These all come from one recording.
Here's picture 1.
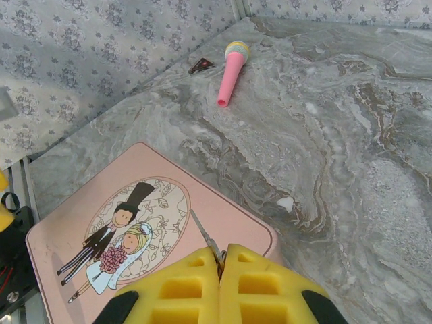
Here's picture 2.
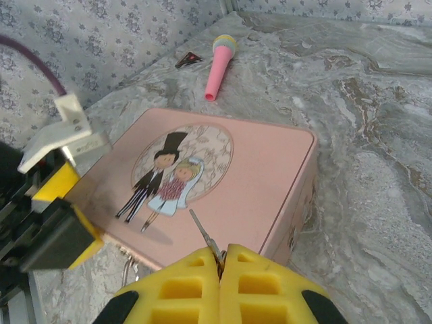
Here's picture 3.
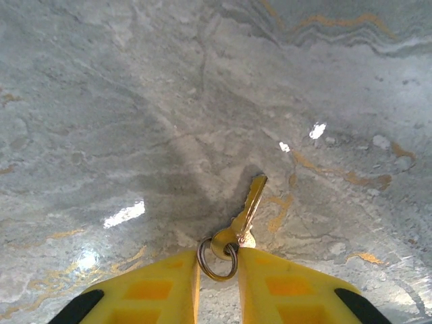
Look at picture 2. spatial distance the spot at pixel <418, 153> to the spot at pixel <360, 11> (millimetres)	393
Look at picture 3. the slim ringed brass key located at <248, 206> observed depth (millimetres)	88
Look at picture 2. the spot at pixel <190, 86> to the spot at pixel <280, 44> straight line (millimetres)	213
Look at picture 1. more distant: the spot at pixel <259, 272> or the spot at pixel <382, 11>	spot at pixel <382, 11>
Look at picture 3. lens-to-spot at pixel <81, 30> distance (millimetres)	68
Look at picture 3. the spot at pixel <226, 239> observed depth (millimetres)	91
